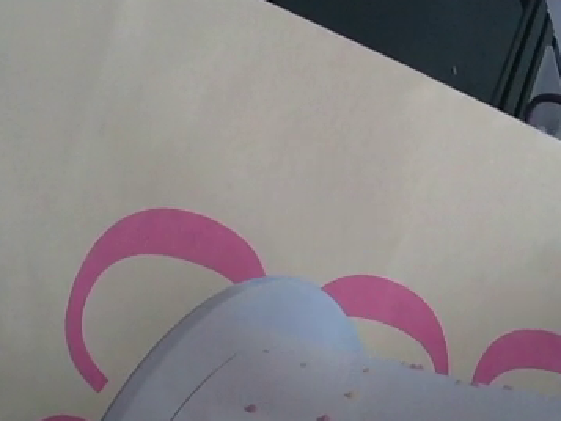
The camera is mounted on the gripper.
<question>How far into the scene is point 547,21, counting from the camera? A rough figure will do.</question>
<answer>~617 mm</answer>
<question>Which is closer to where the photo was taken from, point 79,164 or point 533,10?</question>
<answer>point 79,164</answer>
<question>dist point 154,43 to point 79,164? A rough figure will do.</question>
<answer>~44 mm</answer>
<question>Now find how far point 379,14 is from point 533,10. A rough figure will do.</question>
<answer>~297 mm</answer>
